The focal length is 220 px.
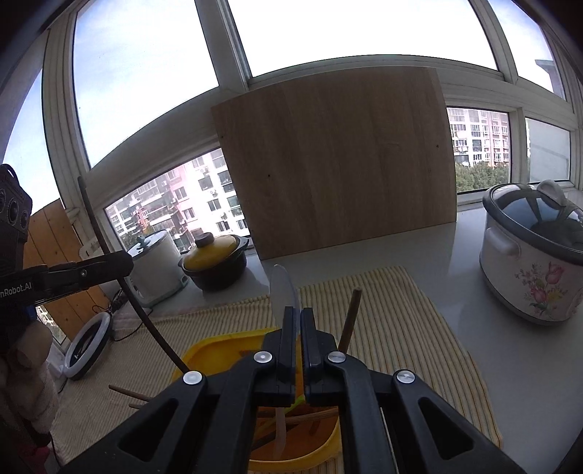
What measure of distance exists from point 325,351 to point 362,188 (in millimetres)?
462

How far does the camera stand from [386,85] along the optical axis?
359mm

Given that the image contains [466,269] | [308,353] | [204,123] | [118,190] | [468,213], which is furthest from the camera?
[118,190]

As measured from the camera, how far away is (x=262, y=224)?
541 mm

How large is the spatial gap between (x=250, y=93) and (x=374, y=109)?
0.274 meters

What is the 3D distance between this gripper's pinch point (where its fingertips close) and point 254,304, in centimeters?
31.5

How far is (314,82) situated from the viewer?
376mm

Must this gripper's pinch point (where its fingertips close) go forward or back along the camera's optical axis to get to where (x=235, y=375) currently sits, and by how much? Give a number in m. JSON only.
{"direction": "back", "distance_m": 0.062}

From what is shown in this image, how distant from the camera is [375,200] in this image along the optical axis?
1.610 feet

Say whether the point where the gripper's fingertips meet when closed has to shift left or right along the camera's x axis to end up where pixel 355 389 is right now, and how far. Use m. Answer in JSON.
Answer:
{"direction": "right", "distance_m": 0.019}

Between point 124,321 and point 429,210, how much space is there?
2.889 feet

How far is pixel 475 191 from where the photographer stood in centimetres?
54.7

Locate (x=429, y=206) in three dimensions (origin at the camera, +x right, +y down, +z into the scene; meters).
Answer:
(0.341, -0.118, 0.482)

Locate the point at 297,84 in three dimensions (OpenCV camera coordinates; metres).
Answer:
(0.009, -0.360, 0.380)

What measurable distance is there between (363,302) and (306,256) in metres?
0.216

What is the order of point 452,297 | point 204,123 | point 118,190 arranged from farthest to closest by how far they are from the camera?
point 118,190, point 204,123, point 452,297

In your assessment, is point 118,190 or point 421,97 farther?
point 118,190

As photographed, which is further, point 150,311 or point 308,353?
point 150,311

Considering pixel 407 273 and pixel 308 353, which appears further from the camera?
pixel 407 273

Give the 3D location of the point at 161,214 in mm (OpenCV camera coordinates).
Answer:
(-447, -133, 659)

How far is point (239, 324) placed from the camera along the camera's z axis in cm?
39.5

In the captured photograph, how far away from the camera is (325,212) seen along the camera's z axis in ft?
1.688

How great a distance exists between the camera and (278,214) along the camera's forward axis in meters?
0.526

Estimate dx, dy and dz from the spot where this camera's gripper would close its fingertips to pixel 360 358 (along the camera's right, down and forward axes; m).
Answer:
(0.090, 0.108, 0.144)

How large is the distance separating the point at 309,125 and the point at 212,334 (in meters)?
0.467

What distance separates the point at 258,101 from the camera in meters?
0.403

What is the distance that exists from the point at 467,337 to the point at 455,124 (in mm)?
595
